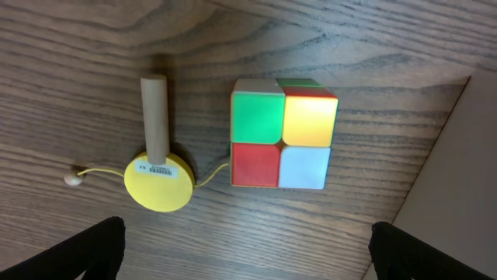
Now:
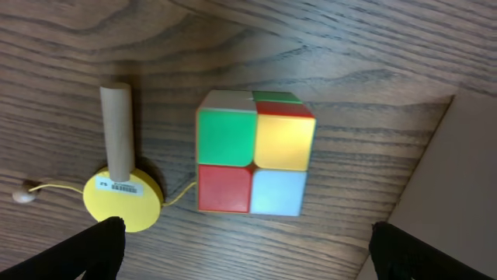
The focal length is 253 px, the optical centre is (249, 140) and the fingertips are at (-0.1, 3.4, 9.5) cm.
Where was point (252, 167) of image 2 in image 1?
[281, 144]
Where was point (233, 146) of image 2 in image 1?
[263, 126]
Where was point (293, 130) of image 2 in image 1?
[318, 109]
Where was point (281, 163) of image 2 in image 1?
[307, 140]
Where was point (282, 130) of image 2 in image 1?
[307, 110]
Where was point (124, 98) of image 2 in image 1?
[161, 88]
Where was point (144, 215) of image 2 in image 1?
[178, 196]
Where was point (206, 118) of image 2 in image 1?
[239, 101]
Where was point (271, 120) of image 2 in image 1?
[298, 101]
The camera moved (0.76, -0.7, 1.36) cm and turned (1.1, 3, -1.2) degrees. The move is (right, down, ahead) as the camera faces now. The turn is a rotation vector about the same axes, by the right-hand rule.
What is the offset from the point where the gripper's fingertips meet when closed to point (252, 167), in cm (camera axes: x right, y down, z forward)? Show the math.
Same point in image 1: (281, 144)
Lens distortion: small
Corrected for the turn = (281, 144) rotated by (-1.1, -3, 1.2) degrees = (267, 149)
Parallax in y = 149 - 167 = -18 px
Pixels from centre = 149 - 140 = 9 px
Depth = (focal length * move down - pixels from centre * move ahead) / parallax = (253 * (-0.7) - 9 * 1.36) / (-18) = (-177.1 - 12.24) / (-18) = -189.34 / (-18) = 10.5 cm
Right of the camera = (x - centre x) * depth / focal length = (252 - 249) * 10.5 / 253 = 0.1 cm
Down from the camera = (y - centre y) * depth / focal length = (167 - 140) * 10.5 / 253 = 1.1 cm
Offset = (right, down, depth) - fingertips = (0.1, 1.1, 10.5) - (-0.1, 3.4, 9.5) = (0.2, -2.3, 1.0) cm
Between the fingers? no
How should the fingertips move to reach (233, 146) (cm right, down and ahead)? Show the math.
Same point in image 1: (263, 126)
Lens distortion: small
Corrected for the turn = (263, 126) rotated by (-1.1, -3, 1.2) degrees = (250, 131)
Parallax in x = 250 - 233 = 17 px
Pixels from centre = 250 - 249 = 1 px
Depth = (focal length * move right - pixels from centre * move ahead) / parallax = (253 * 0.76 - 1 * 1.36) / 17 = (192.28 - 1.36) / 17 = 190.92 / 17 = 11.2 cm
Right of the camera = (x - centre x) * depth / focal length = (233 - 249) * 11.2 / 253 = -0.7 cm
Down from the camera = (y - centre y) * depth / focal length = (146 - 140) * 11.2 / 253 = 0.3 cm
Offset = (right, down, depth) - fingertips = (-0.7, 0.3, 11.2) - (-0.1, 3.4, 9.5) = (-0.6, -3.1, 1.7) cm
Between the fingers? no
